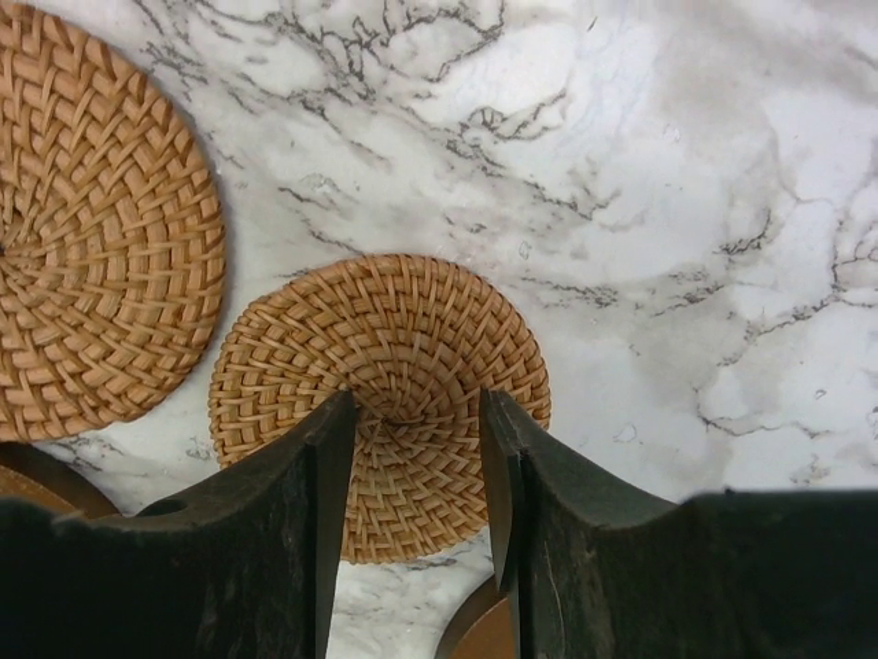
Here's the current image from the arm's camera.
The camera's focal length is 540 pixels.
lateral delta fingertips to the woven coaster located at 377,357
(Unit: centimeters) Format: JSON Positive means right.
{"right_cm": -1.0}
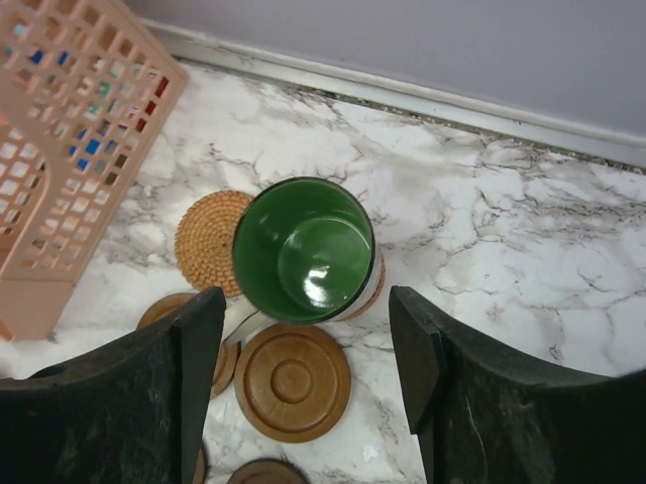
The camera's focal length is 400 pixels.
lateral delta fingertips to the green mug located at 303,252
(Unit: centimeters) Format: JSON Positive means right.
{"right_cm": -1.1}
